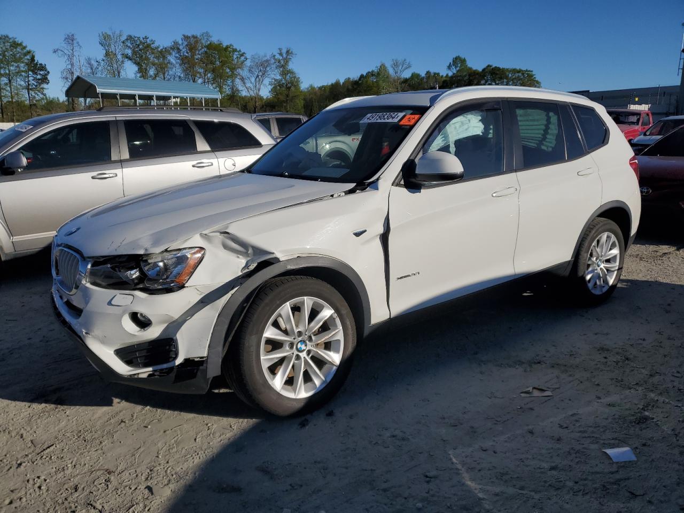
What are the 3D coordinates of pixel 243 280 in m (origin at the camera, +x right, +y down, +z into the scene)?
(-0.50, 0.12, 2.80)

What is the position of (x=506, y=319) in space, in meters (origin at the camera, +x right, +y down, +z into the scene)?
(1.40, 0.54, 4.70)

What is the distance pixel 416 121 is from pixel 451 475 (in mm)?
2173

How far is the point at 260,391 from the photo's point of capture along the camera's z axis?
2914 mm

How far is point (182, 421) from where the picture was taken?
3.16m

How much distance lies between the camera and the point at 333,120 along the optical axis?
431cm

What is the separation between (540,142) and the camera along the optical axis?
4.25 m

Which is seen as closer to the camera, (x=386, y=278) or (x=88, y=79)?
(x=386, y=278)

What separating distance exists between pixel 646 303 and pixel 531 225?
184 cm

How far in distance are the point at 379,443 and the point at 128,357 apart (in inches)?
53.5

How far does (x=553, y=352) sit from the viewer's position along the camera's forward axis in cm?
403

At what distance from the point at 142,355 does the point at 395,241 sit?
1.54 meters

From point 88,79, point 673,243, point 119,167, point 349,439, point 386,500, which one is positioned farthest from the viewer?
point 88,79

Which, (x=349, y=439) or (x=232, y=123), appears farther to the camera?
(x=232, y=123)

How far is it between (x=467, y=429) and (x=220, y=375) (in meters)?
1.40

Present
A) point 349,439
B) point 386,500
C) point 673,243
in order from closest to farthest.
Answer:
point 386,500
point 349,439
point 673,243

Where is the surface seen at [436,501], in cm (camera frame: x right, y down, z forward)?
(42, 109, 245)

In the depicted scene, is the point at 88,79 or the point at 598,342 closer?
the point at 598,342

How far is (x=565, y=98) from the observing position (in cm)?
464

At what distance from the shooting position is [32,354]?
4043 mm

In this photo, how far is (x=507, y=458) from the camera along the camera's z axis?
9.02 ft

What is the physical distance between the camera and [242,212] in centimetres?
297

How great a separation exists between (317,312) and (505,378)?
1.42 metres
